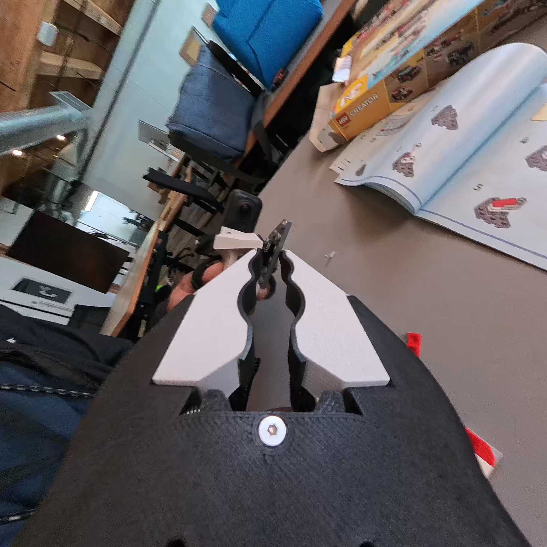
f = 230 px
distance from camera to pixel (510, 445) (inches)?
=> Around 4.8 in.
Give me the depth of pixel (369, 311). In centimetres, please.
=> Maybe 8.9 cm.
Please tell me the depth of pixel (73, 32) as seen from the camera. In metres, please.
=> I'd say 4.049 m.
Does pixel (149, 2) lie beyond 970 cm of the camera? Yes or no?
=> no
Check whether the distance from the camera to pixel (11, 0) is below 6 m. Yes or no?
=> yes
